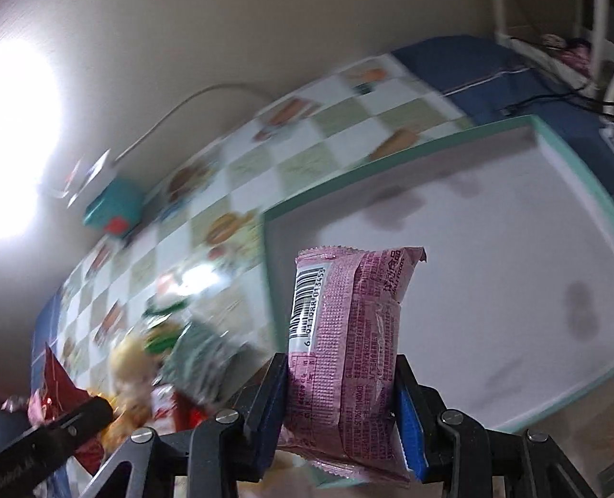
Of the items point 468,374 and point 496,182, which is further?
point 496,182

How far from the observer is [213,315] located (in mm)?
284

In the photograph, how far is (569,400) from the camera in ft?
0.362

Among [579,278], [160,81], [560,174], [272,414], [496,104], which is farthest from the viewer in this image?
[160,81]

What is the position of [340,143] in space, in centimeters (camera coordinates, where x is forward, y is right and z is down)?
(32.2, 3.6, -12.2)

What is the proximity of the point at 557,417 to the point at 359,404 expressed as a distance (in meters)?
0.170

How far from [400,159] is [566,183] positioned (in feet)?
0.551

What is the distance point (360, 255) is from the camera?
0.356ft

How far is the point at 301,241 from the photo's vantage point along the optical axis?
0.903ft

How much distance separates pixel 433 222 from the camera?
230mm

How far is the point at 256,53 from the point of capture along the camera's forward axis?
0.368 m

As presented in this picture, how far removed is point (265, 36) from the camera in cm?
35.0

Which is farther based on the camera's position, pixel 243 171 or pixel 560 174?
pixel 243 171

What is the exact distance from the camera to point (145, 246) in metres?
0.403

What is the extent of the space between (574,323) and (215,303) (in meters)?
0.324

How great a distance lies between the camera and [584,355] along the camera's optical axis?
0.423 feet

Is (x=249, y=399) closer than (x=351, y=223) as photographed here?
Yes

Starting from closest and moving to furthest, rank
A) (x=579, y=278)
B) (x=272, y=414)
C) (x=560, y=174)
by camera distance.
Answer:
(x=272, y=414) → (x=579, y=278) → (x=560, y=174)

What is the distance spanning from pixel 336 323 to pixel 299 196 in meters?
0.184

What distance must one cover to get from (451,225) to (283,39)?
0.364 m

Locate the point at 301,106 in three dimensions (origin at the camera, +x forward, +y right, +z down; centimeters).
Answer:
(38.8, -1.2, -20.5)

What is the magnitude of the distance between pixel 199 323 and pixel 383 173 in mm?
214

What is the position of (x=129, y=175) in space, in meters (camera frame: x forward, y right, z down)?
(0.446, -0.317, -0.138)
